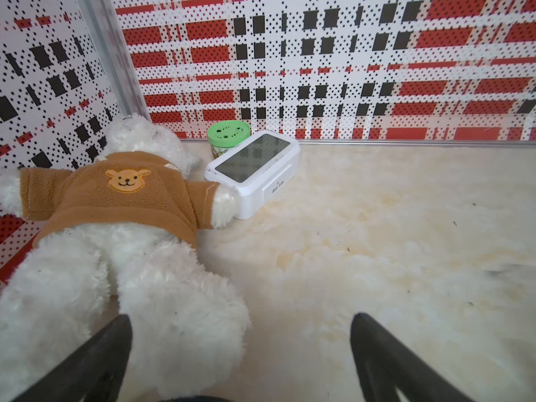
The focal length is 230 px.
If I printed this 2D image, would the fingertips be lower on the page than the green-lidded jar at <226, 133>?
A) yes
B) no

A

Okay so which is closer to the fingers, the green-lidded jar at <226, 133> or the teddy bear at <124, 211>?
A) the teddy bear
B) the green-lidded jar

A

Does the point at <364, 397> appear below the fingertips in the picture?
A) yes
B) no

A

